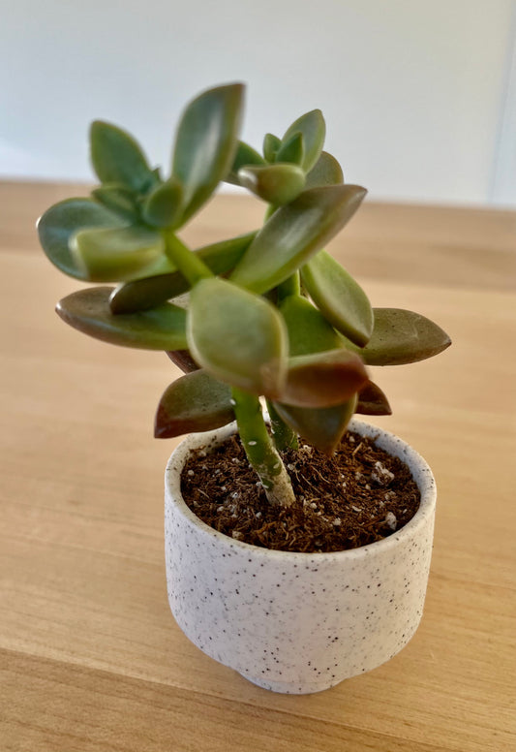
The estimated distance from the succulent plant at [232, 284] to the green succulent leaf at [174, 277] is twenty millimetres.
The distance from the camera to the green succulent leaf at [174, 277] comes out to three hundred forty-one millimetres.
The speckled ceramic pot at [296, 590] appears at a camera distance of three hundred sixty-one millimetres.
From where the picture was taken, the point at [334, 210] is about three hundred twenty-four millimetres away.
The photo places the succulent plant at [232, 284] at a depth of three hundred thirty millimetres.
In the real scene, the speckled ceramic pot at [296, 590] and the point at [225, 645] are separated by thirty-eight millimetres, point to point.
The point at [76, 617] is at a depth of four hundred forty-five millimetres.
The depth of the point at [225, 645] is three hundred eighty-two millimetres.
